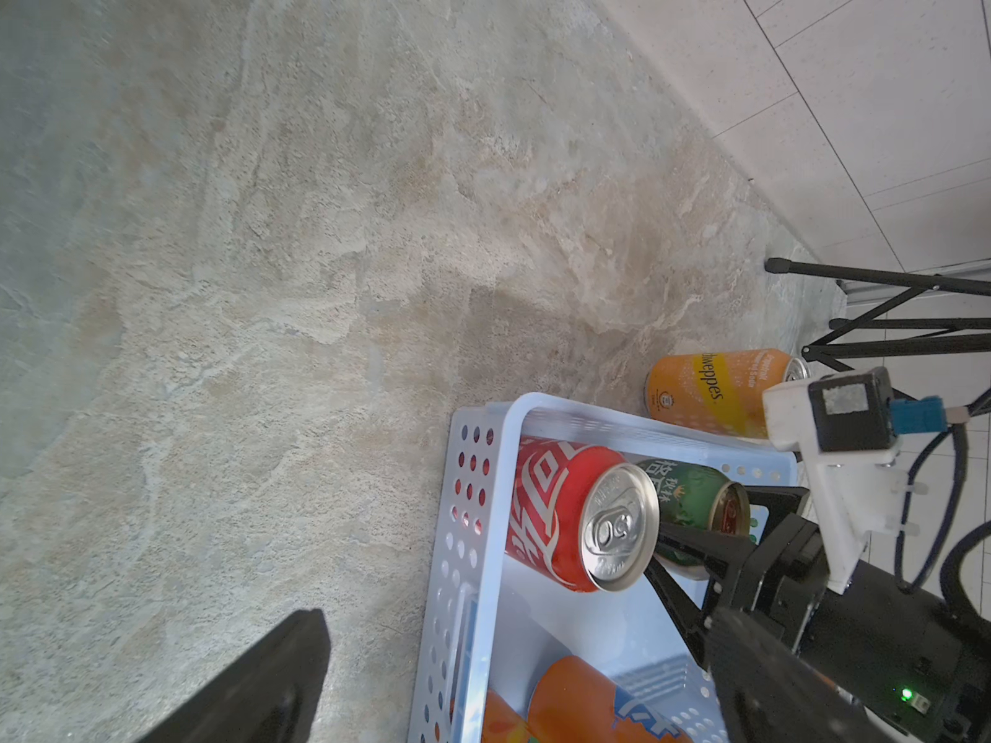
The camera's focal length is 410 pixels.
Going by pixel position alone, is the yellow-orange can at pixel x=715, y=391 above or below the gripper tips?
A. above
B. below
A. above
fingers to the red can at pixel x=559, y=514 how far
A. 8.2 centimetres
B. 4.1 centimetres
A. 8.2 centimetres
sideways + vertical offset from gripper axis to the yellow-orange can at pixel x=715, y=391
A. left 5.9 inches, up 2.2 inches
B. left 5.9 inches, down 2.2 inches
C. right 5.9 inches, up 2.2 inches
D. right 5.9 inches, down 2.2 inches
D. right 5.9 inches, down 2.2 inches
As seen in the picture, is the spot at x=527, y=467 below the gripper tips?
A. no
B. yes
A. no
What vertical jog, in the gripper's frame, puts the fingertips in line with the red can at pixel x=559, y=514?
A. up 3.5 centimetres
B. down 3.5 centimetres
B. down 3.5 centimetres
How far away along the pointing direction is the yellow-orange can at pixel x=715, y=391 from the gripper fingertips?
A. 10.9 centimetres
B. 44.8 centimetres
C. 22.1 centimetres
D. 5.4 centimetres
C. 22.1 centimetres
